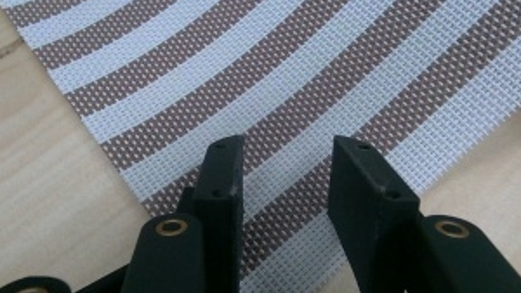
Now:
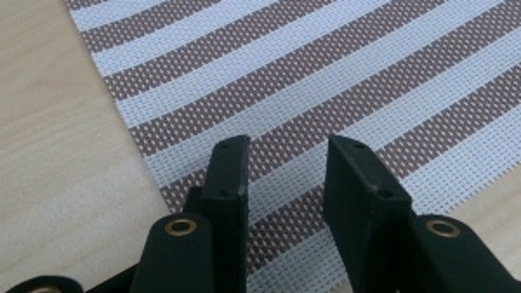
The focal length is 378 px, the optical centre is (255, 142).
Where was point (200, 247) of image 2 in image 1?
on the gripper
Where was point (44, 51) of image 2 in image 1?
out of view
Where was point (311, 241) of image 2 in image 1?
moved
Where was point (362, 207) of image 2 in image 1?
on the gripper
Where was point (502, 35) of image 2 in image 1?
out of view
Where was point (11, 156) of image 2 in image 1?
out of view
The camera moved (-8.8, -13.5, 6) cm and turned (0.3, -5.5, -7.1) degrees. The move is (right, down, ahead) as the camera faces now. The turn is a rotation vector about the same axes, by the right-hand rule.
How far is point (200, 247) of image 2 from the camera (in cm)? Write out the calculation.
In image 1: it moves with the camera, so can't triangulate
Depth by eye ≈ 6.1 cm
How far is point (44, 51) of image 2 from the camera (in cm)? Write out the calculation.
In image 1: out of view, so can't triangulate
Depth by eye ≈ 13.6 cm
